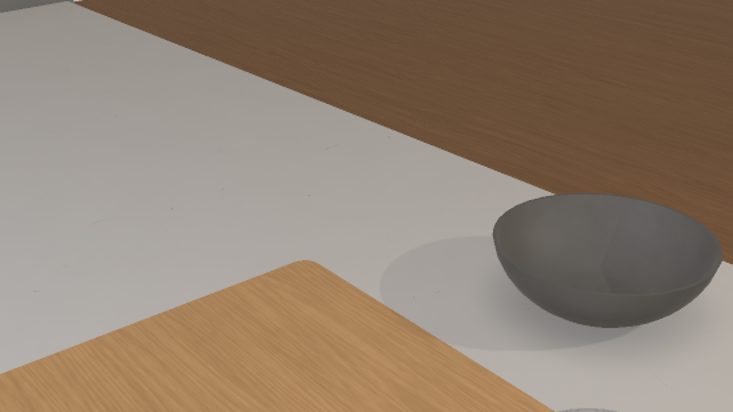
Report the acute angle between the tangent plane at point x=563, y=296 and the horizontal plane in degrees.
71
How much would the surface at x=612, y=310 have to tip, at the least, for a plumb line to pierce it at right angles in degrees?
66
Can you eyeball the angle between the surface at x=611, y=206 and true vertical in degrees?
17
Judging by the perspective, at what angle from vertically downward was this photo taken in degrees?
65
